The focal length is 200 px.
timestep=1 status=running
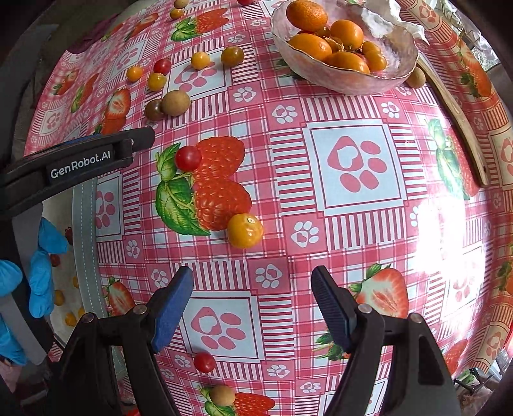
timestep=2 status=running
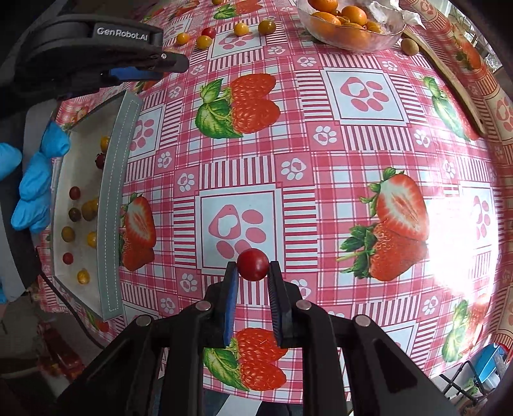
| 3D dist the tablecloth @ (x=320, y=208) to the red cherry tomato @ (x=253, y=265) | 70 millimetres |
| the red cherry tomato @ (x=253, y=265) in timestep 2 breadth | 19 millimetres |
